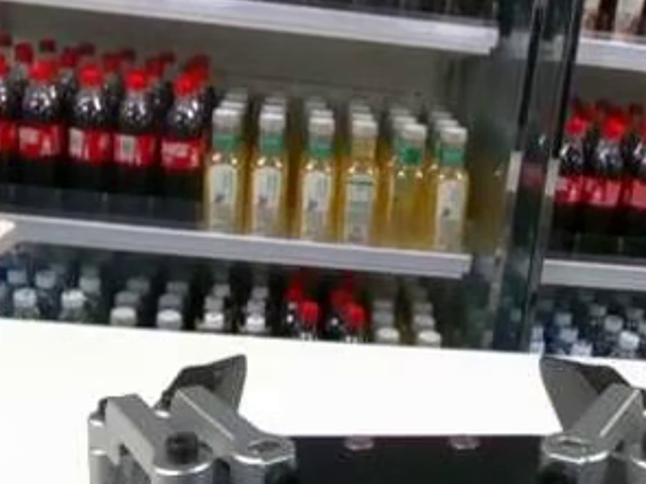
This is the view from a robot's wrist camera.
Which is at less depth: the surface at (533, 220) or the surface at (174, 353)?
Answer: The surface at (174, 353).
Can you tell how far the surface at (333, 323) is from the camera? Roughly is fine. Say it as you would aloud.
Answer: Forty-eight inches.
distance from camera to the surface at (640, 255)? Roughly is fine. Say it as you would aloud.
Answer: Forty-eight inches.
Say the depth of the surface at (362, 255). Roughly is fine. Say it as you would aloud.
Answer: Forty-five inches.
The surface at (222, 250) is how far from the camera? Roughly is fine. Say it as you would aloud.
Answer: Forty-five inches.
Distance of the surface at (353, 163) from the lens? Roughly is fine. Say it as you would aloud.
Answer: Forty-five inches.
